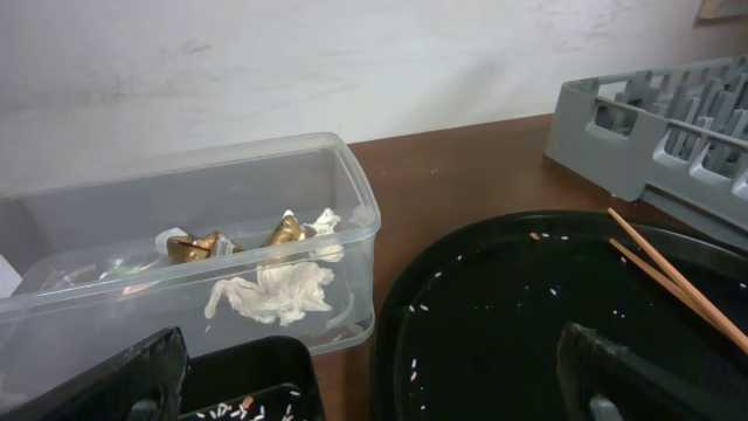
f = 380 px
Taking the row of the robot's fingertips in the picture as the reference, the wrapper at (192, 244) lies above it.
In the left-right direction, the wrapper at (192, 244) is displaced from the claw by 0.169 metres left.
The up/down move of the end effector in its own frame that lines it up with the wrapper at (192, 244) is 0.109 metres down.
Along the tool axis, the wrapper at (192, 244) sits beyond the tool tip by 0.229 metres.
